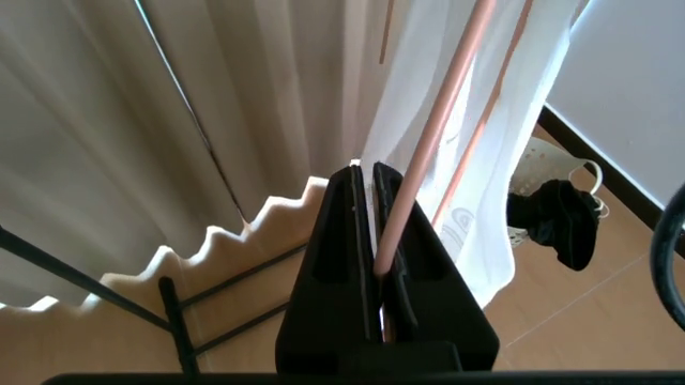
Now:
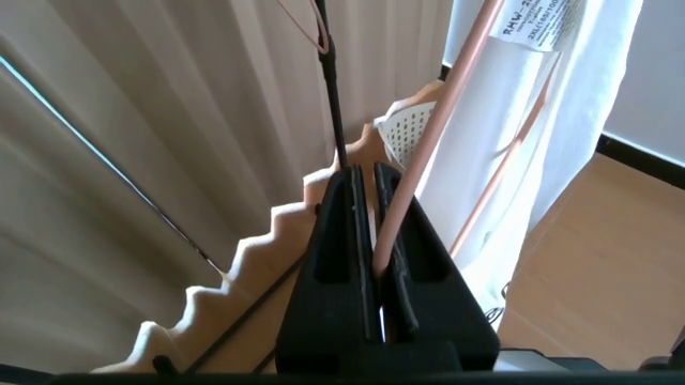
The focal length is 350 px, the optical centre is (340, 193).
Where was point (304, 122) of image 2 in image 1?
[369, 103]
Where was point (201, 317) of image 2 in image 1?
[215, 256]
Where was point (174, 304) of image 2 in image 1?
[194, 237]
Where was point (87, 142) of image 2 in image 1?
[161, 66]
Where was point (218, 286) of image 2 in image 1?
[238, 233]
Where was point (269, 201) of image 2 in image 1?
[310, 170]
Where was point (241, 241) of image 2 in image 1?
[270, 197]
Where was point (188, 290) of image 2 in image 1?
[209, 228]
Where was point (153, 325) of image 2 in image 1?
[169, 251]
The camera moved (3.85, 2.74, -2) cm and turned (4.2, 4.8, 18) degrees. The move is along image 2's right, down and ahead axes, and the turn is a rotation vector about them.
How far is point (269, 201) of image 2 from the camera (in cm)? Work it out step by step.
In image 1: (310, 170)
Lens distortion: small
With the camera's turn undone = (310, 170) rotated by (-4.2, -4.8, -18) degrees = (279, 210)
Shift in x = 279 - 269 = 10 px
Pixels from centre = 279 - 340 = -61 px
Depth = (focal length * move right - pixels from centre * move ahead) / shift = (350 * 3.85 - (-61) * (-2)) / 10 = (1347.5 - 122) / 10 = 1225.5 / 10 = 122.5 cm
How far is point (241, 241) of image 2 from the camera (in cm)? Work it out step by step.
In image 1: (270, 197)
Lens distortion: small
With the camera's turn undone = (270, 197) rotated by (-4.2, -4.8, -18) degrees = (248, 249)
Shift in y = 249 - 241 = 8 px, too small to triangulate
Estimated depth: about 124.6 cm
